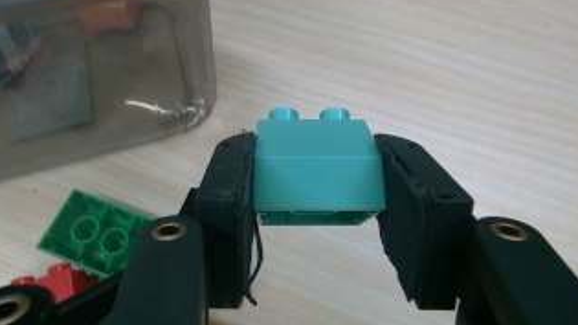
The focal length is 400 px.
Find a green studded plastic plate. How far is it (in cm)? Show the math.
Pixel: (94, 232)
Edge pixels: (78, 266), (110, 200)
Apparent size = sqrt((110 - 78)**2 + (266 - 200)**2) = 73 px
Physical size ~ 3.3 cm
Depth = focal length * physical size / apparent size = 400 * 3.3 / 73 = 18.1 cm
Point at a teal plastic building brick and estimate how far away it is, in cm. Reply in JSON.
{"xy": [316, 171], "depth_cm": 9.6}
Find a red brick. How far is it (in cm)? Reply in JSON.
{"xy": [63, 281], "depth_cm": 16.8}
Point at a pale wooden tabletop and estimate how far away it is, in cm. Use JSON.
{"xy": [490, 57], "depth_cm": 27.1}
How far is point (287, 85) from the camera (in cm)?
25.8
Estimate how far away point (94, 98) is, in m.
0.250
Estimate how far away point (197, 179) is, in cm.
22.6
